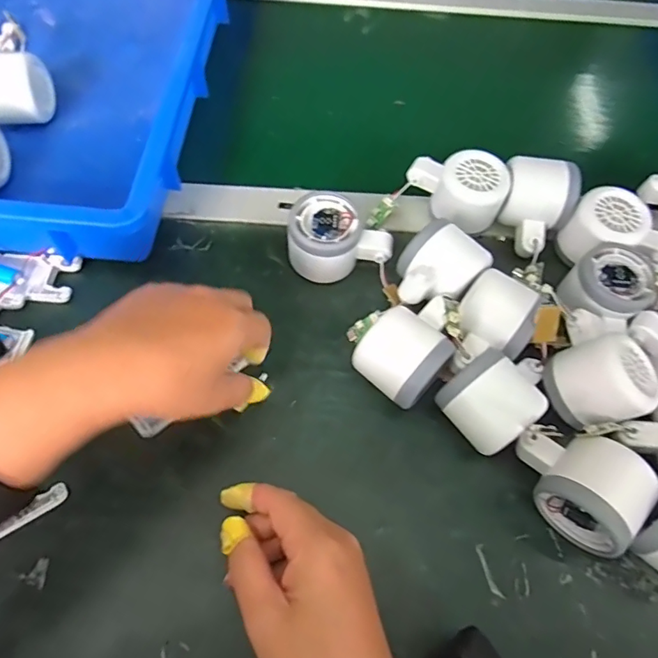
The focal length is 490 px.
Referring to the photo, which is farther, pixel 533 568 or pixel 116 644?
pixel 533 568

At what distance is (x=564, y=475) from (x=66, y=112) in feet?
1.752

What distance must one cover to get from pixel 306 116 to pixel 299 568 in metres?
0.456

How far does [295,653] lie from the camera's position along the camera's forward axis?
0.778 ft

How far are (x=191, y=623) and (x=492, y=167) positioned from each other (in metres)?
0.403

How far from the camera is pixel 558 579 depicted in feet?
1.050

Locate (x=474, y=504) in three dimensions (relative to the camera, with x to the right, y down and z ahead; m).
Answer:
(0.102, 0.123, 0.340)

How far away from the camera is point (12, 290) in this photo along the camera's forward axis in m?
0.381

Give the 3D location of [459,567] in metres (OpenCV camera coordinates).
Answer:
(0.086, 0.157, 0.321)

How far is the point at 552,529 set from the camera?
1.096 feet

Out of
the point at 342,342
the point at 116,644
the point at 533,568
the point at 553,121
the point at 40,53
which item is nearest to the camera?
the point at 116,644

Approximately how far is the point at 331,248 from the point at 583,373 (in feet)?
0.656

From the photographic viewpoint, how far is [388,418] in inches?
14.19

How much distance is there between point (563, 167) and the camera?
40.6cm

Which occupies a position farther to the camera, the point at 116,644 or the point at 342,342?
the point at 342,342

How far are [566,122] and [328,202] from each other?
0.376 metres

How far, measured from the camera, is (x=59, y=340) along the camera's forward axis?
25.1cm

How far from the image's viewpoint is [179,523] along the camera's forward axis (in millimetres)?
325

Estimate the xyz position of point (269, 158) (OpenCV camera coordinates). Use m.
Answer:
(-0.058, -0.166, 0.476)

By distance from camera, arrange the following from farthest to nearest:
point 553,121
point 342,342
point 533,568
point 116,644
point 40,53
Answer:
point 553,121 → point 40,53 → point 342,342 → point 533,568 → point 116,644

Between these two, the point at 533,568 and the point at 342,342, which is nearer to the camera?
the point at 533,568

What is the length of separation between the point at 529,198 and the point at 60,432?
38.3 cm

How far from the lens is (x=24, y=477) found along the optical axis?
22.4 centimetres
